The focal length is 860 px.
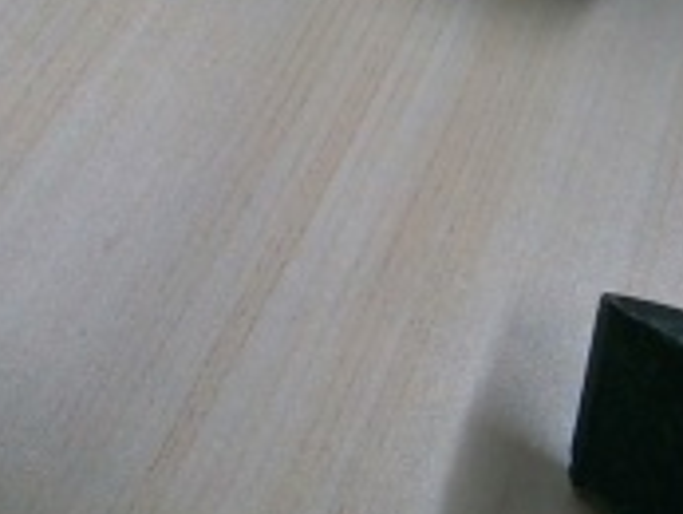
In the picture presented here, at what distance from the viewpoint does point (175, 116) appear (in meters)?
0.127

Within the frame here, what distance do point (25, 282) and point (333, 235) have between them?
4.3cm

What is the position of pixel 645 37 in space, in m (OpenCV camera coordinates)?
(0.048, -0.035, 0.152)

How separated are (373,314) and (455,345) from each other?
0.011m

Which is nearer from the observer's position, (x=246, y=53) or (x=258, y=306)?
(x=258, y=306)

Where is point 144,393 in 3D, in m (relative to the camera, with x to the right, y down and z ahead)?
(-0.025, 0.017, 0.105)

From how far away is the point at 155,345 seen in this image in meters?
0.109

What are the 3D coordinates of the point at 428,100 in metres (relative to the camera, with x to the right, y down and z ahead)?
(0.012, -0.024, 0.137)

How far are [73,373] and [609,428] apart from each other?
61mm

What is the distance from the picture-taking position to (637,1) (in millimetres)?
156

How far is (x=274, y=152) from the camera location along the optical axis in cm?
12.7

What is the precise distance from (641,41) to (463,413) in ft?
0.242

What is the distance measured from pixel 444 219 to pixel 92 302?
5.1cm

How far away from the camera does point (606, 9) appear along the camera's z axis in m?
0.154

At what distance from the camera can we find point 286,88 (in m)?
0.134

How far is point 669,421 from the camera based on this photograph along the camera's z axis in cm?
8.3

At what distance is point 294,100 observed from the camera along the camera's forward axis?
133 mm

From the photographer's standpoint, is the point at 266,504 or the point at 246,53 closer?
the point at 266,504

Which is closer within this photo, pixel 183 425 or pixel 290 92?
pixel 183 425

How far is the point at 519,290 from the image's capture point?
123 millimetres
